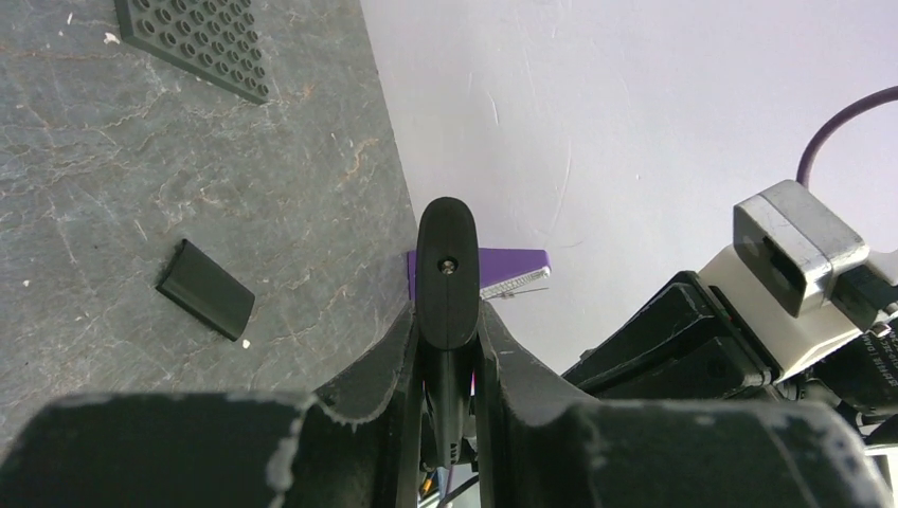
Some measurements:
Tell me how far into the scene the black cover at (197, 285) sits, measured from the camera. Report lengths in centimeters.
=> about 27.9 centimeters
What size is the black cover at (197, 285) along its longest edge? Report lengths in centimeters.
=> about 6.1 centimeters
